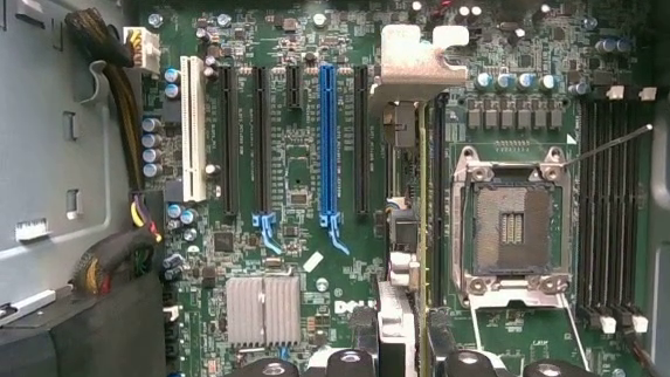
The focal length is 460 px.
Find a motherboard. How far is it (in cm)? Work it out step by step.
Location: (320, 190)
Edges: (148, 181), (647, 174)
Span in the image = sqrt((647 - 148)^2 + (181 - 174)^2) = 499 px
Physical span: about 31.7 cm
Depth = focal length * physical span / span in the image = 460 * 31.7 / 499 = 29.2 cm
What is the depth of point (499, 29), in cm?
28.6
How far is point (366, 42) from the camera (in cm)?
28.5
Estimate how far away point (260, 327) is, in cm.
28.5
